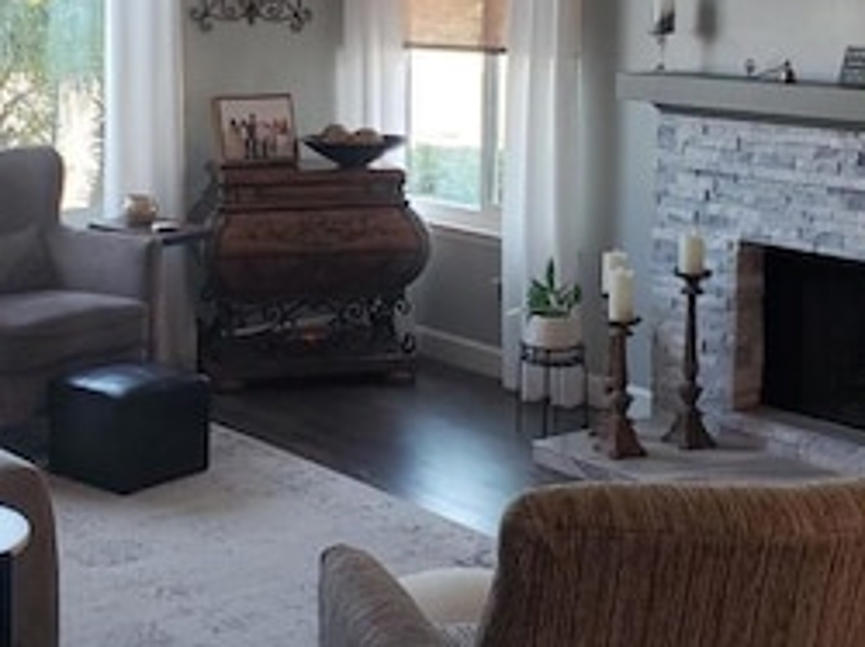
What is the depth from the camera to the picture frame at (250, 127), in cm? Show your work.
Edge pixels: (214, 130), (298, 131)
Real size across the view ≈ 33.6 cm
Size in the image = √((298 − 214)² + (131 − 130)²) = 84 px
Focal length ≈ 1630 px
Distance from the camera = focal length × real size ÷ size in the image = 1630 × 33.6 ÷ 84 = 652.0 cm
